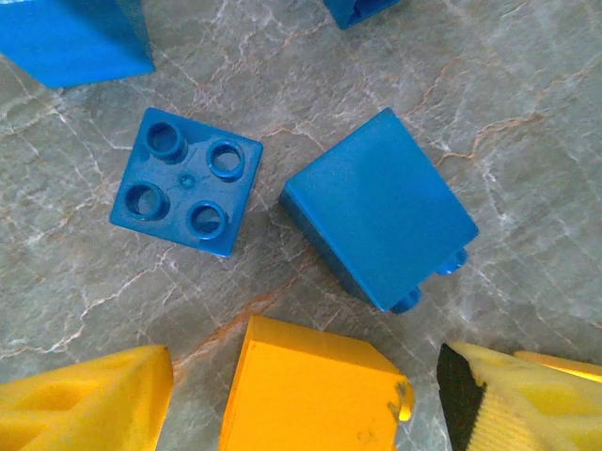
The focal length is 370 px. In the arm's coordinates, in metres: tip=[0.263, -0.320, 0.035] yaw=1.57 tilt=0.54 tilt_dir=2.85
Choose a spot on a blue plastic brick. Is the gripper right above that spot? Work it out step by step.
Blue plastic brick: at (376, 221)
Going straight down, the gripper lands at: (301, 363)
Error right in the picture ≈ 0.017 m
Error up in the picture ≈ 0.035 m
Picture right, in the arm's axes = (cos(yaw), sin(yaw)) = (cos(1.57), sin(1.57)) = (0.001, 1.000)
Picture up, in the arm's axes = (-sin(yaw), cos(yaw)) = (-1.000, 0.001)
Move = error right * picture right + error up * picture up = 0.017 * (0.001, 1.000) + 0.035 * (-1.000, 0.001) = (-0.035, 0.017) m
Target = tip + move = (0.263, -0.320) + (-0.035, 0.017) = (0.228, -0.303) m
Distance to move = sqrt((-0.035)^2 + 0.017^2) = 0.039 m
Lined up (within 0.02 m)? 0.039 >= 0.02, so no
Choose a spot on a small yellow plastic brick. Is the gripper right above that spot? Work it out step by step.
Small yellow plastic brick: at (305, 403)
Going straight down, the gripper lands at: (301, 363)
Error right in the picture ≈ -0.001 m
Error up in the picture ≈ -0.006 m
Picture right, in the arm's axes = (cos(yaw), sin(yaw)) = (cos(1.57), sin(1.57)) = (0.001, 1.000)
Picture up, in the arm's axes = (-sin(yaw), cos(yaw)) = (-1.000, 0.001)
Move = error right * picture right + error up * picture up = -0.001 * (0.001, 1.000) + (-0.006) * (-1.000, 0.001) = (0.006, -0.001) m
Target = tip + move = (0.263, -0.320) + (0.006, -0.001) = (0.269, -0.321) m
Distance to move = sqrt(0.006^2 + (-0.001)^2) = 0.006 m
Lined up (within 0.02 m)? 0.006 < 0.02, so yes
